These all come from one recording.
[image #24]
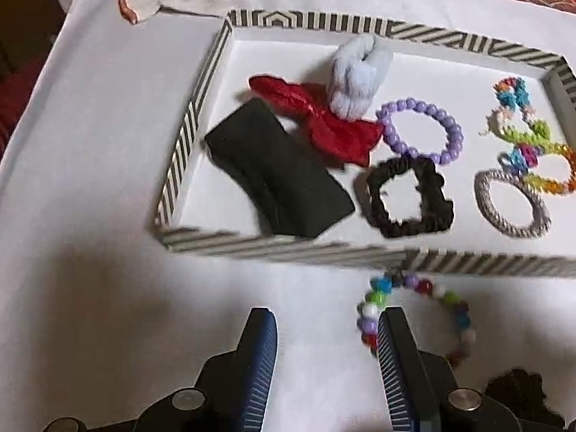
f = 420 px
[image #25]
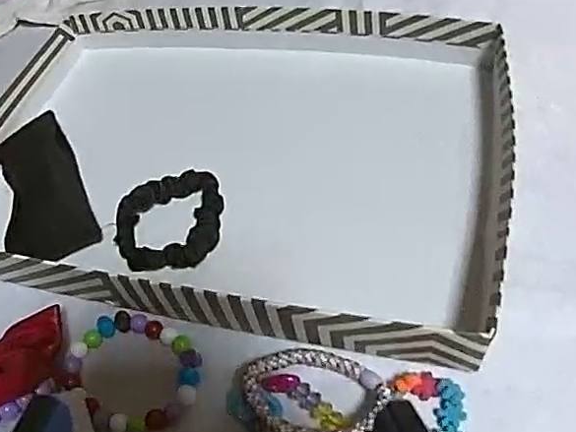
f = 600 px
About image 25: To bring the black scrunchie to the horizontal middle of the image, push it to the right.
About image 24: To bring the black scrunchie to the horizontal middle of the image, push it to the left.
